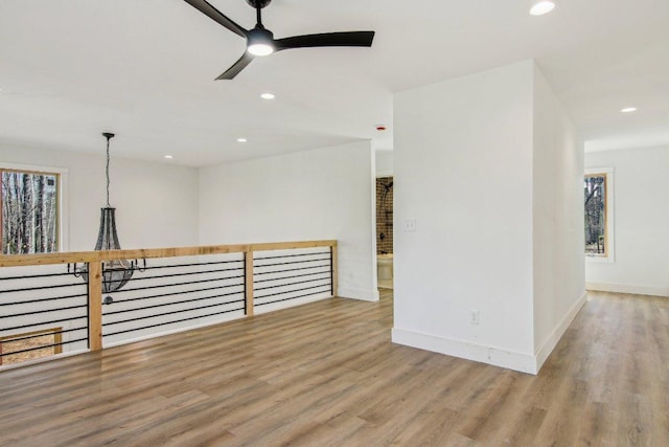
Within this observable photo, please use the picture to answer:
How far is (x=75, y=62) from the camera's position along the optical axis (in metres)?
2.81

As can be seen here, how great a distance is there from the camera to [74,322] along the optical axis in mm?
6031

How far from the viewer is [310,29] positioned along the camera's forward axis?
7.83ft

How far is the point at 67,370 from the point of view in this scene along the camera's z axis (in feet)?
9.76

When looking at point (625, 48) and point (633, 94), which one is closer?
point (625, 48)

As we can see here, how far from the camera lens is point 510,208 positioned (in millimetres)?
2953

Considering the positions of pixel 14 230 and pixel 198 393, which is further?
pixel 14 230

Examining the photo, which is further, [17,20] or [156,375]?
[156,375]

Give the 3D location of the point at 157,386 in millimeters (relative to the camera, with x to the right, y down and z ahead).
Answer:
(-1250, 1150, 2682)

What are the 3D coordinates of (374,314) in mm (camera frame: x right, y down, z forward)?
(506, 1143, 4777)

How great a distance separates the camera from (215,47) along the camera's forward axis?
8.59 feet

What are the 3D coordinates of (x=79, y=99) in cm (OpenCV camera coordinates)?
(-247, -120, 370)

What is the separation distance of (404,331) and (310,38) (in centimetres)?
262

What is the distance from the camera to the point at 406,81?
10.7 ft

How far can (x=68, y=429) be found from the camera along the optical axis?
6.97ft

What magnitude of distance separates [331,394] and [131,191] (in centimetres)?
638

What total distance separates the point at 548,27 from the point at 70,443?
362cm

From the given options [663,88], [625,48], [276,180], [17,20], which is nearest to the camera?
[17,20]

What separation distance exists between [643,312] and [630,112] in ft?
8.17

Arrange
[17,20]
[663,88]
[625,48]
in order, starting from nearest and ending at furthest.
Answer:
[17,20]
[625,48]
[663,88]

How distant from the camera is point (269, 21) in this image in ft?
7.50

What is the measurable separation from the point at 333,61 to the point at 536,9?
1.36 meters

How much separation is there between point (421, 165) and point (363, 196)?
7.60 feet
